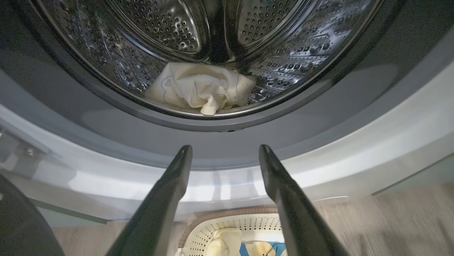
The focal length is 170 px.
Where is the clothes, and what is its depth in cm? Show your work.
Location: (200, 90)
Edge pixels: (158, 76), (246, 99)
Size in the image = √((246 - 158)² + (99 - 76)²) = 91 px
Actual size ≈ 14.9 cm
Distance from the camera = focal length · actual size / size in the image = 170 · 14.9 / 91 = 27.8 cm
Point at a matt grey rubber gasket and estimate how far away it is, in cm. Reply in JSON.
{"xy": [53, 92], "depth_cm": 13.8}
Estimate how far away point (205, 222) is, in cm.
36.7
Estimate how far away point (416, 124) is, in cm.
15.4
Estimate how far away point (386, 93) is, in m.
0.133
